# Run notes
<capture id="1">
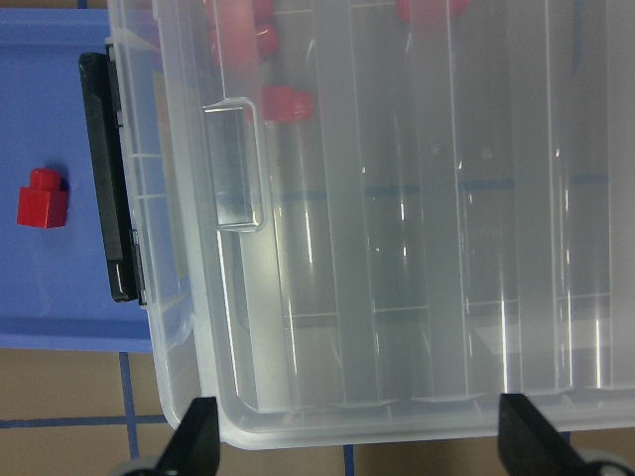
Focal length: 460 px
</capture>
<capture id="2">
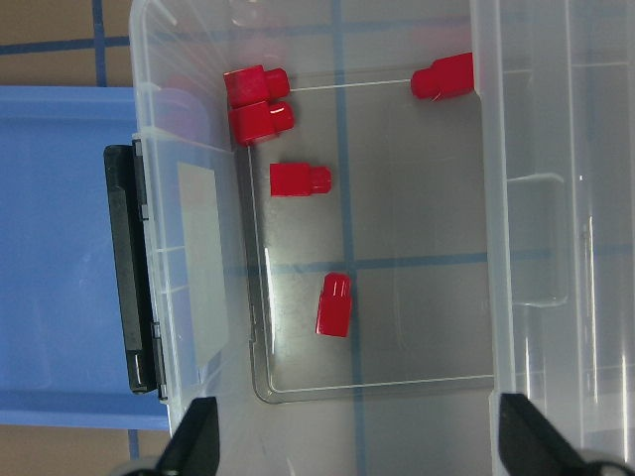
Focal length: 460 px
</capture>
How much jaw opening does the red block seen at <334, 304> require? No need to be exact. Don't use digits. Thirty-three millimetres.
